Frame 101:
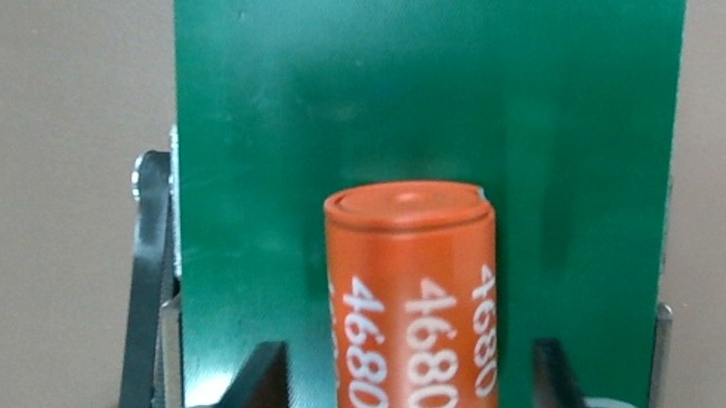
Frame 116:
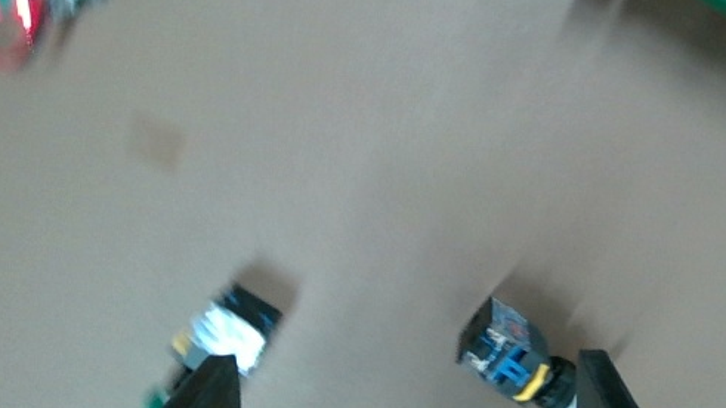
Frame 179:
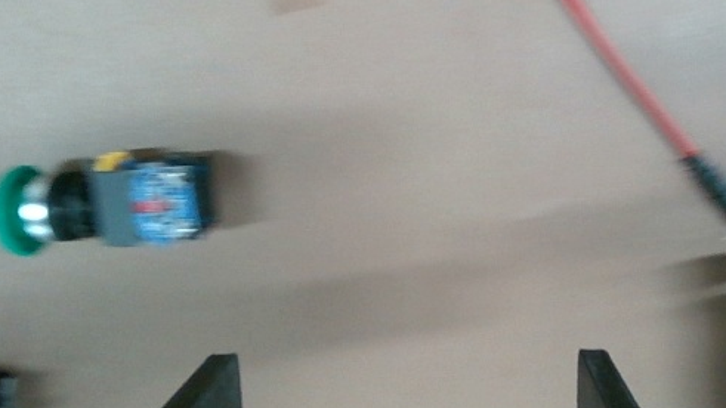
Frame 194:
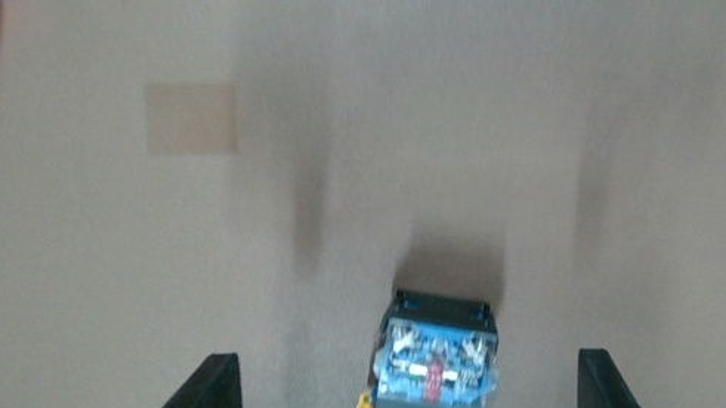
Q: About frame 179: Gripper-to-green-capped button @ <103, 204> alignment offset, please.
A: 131 millimetres left and 33 millimetres up
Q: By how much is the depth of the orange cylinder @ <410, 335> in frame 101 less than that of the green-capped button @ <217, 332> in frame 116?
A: 157 millimetres
